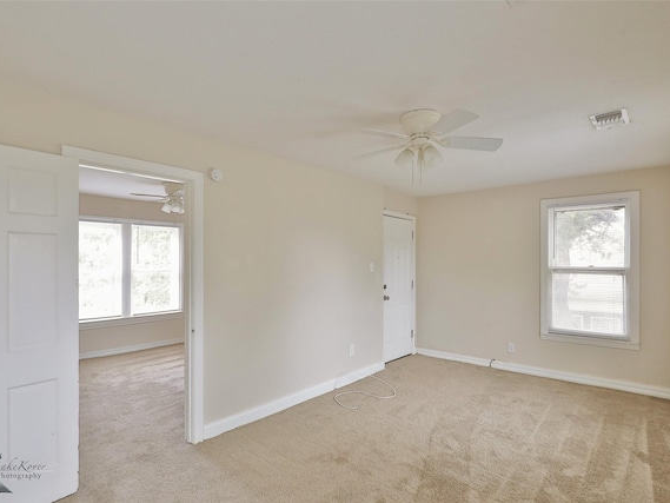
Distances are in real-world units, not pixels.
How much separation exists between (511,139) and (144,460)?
366 cm

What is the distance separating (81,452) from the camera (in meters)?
2.72

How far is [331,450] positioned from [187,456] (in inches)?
40.8

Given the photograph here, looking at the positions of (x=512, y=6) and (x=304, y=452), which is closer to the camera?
(x=512, y=6)

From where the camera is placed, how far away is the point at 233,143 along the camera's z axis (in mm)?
3104

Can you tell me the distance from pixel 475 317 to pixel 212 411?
3.63 meters

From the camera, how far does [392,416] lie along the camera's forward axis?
336 centimetres

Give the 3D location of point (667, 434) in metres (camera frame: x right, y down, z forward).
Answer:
(2.68, 1.47, 3.01)

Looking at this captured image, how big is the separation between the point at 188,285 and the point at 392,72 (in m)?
2.08

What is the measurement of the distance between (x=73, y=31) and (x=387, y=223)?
4.05m

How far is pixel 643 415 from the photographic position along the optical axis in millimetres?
3388

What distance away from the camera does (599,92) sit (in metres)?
2.14

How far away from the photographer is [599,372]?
4194mm

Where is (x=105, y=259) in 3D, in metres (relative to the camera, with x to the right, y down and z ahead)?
(-3.51, 0.13, 5.67)

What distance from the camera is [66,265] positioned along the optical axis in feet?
7.28

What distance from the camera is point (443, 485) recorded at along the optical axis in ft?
7.62

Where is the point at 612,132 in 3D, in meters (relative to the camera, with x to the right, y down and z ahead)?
(2.10, -0.90, 2.82)

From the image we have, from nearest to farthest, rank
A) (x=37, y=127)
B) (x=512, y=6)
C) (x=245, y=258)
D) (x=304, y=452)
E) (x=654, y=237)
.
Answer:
(x=512, y=6) < (x=37, y=127) < (x=304, y=452) < (x=245, y=258) < (x=654, y=237)

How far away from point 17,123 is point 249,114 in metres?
1.30

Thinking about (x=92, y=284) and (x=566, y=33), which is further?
(x=92, y=284)

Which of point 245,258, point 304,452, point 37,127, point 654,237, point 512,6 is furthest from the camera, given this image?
point 654,237

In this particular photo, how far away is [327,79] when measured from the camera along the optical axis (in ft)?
6.61

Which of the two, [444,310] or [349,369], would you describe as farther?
[444,310]
